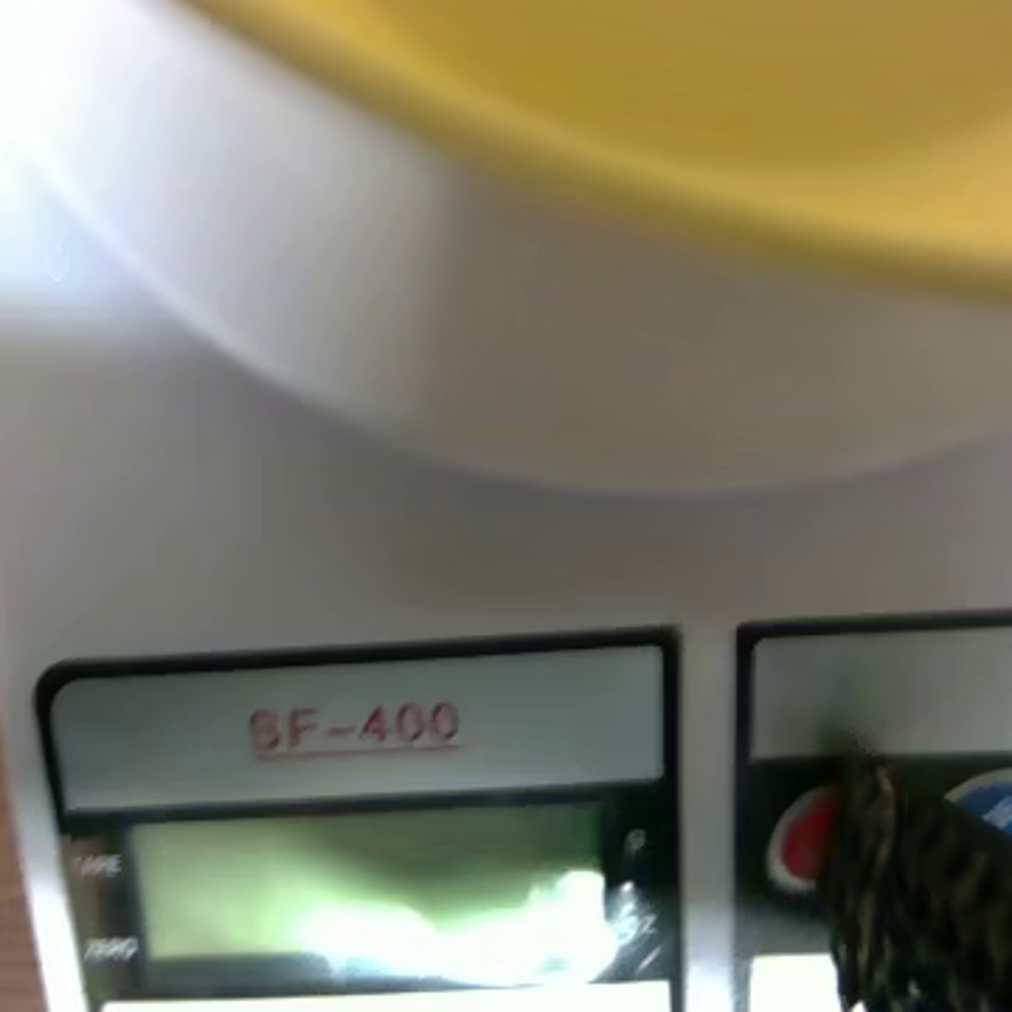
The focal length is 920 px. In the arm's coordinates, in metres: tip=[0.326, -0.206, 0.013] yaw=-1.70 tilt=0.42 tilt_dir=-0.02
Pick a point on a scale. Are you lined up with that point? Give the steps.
Scale: at (243, 566)
Going straight down, the gripper lands at: (390, 821)
Gap right in the picture ≈ -0.016 m
Gap up in the picture ≈ 0.027 m
Picture right, in the arm's axes = (cos(yaw), sin(yaw)) = (cos(-1.70), sin(-1.70)) = (-0.129, -0.992)
Picture up, in the arm's axes = (-sin(yaw), cos(yaw)) = (0.992, -0.129)
Move = gap right · picture right + gap up · picture up = -0.016 · (-0.129, -0.992) + 0.027 · (0.992, -0.129) = (0.029, 0.012) m
Goal = tip + move = (0.326, -0.206) + (0.029, 0.012) = (0.355, -0.194) m
Length of the move = √(0.029² + 0.012²) = 0.031 m
Lined up (within 0.02 m)? 0.031 ≥ 0.02, so no
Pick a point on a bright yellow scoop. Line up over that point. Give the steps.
Bright yellow scoop: at (645, 96)
Going straight down, the gripper lands at: (390, 821)
Gap right in the picture ≈ 0.021 m
Gap up in the picture ≈ 0.067 m
Picture right, in the arm's axes = (cos(yaw), sin(yaw)) = (cos(-1.70), sin(-1.70)) = (-0.129, -0.992)
Picture up, in the arm's axes = (-sin(yaw), cos(yaw)) = (0.992, -0.129)
Move = gap right · picture right + gap up · picture up = 0.021 · (-0.129, -0.992) + 0.067 · (0.992, -0.129) = (0.064, -0.029) m
Goal = tip + move = (0.326, -0.206) + (0.064, -0.029) = (0.390, -0.235) m
Length of the move = √(0.064² + (-0.029)²) = 0.070 m
Already lined up (within 0.02 m)? 0.070 ≥ 0.02, so no
